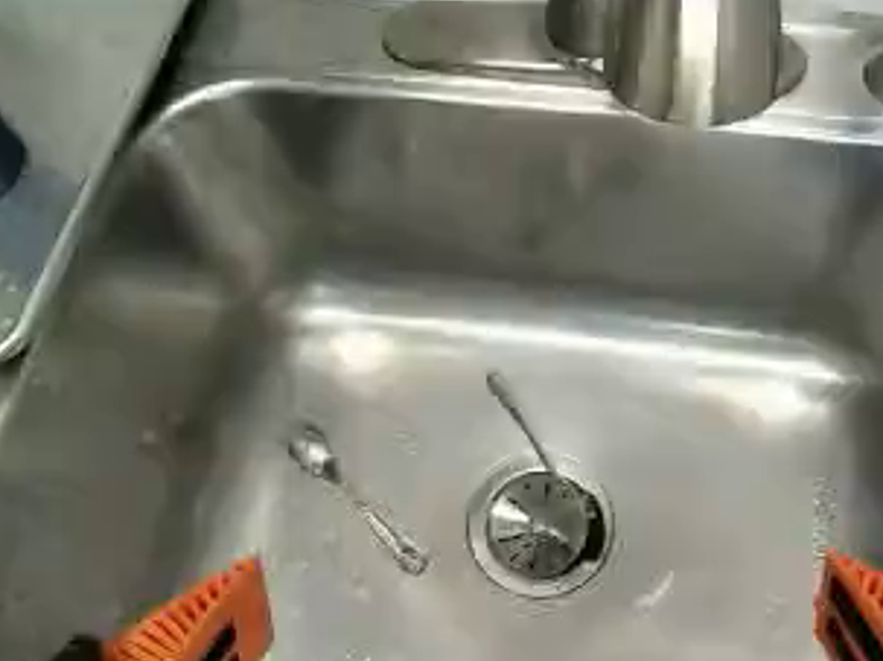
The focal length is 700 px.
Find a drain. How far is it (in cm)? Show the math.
Pixel: (540, 528)
Edges: (474, 501), (601, 564)
Span in pixels = √((601 − 474)² + (564 − 501)²) = 142 px
Physical span ≈ 11.2 cm
Depth = focal length × physical span ÷ span in pixels = 700 × 11.2 ÷ 142 = 55.2 cm
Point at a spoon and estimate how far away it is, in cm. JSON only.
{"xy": [313, 455], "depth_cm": 55.2}
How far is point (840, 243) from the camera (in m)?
0.476
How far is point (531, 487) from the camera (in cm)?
56.0
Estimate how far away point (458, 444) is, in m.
0.570
